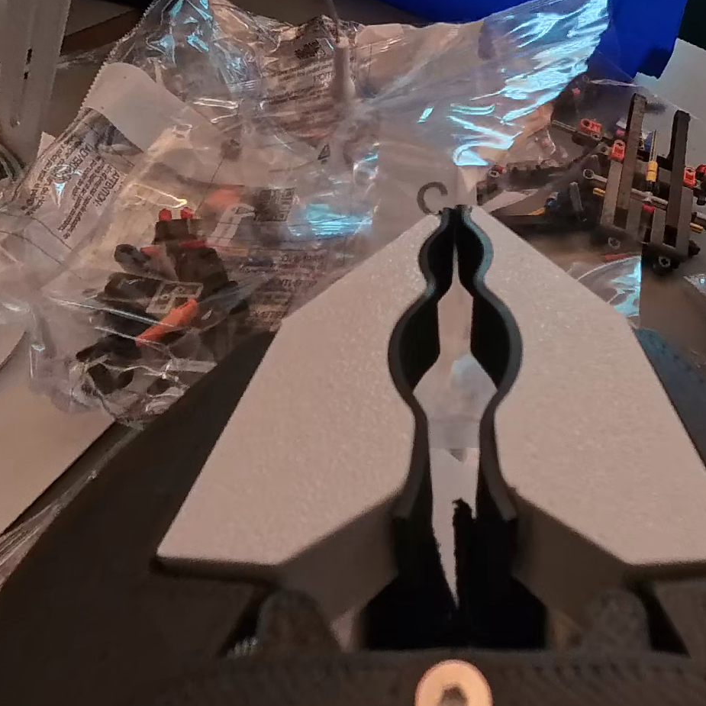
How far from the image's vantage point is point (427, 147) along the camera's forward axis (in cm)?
15.3

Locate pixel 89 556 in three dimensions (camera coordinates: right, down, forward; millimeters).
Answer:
(-26, 20, 73)

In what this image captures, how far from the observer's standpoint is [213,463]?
80 mm

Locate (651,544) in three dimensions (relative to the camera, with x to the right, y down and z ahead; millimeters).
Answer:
(32, 20, 63)

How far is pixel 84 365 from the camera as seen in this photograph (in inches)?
9.31

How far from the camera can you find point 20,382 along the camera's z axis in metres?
0.241

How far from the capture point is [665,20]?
40.8cm

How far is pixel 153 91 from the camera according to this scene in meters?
0.307

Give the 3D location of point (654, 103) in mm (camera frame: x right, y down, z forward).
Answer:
(251, -208, 454)

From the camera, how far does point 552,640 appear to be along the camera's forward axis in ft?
0.642

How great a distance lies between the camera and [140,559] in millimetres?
72

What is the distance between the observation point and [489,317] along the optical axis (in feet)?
0.328
